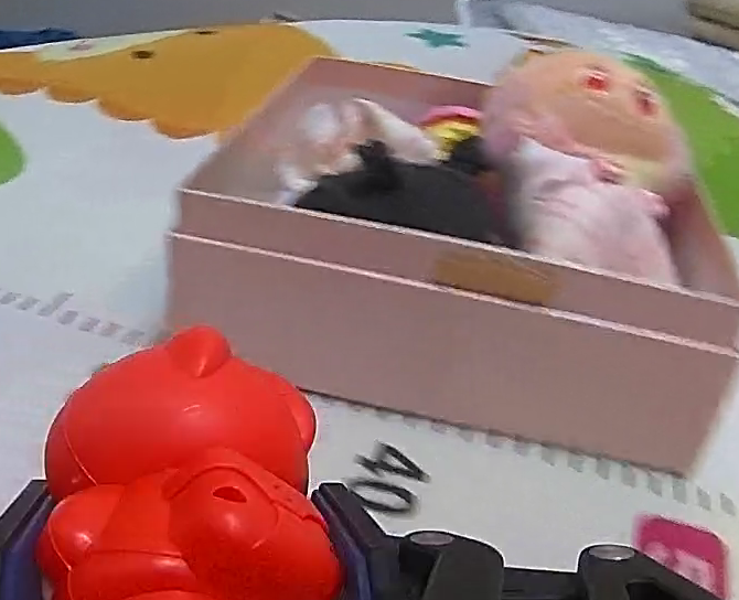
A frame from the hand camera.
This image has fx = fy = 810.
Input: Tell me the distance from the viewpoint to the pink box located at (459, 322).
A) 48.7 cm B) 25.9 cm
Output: B
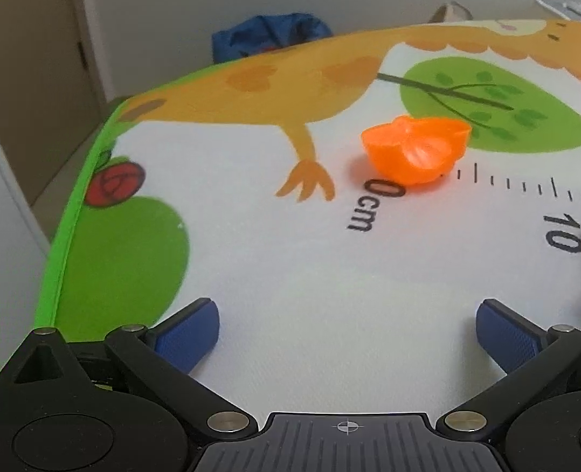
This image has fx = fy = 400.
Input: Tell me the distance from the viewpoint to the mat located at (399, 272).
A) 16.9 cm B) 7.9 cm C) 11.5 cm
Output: A
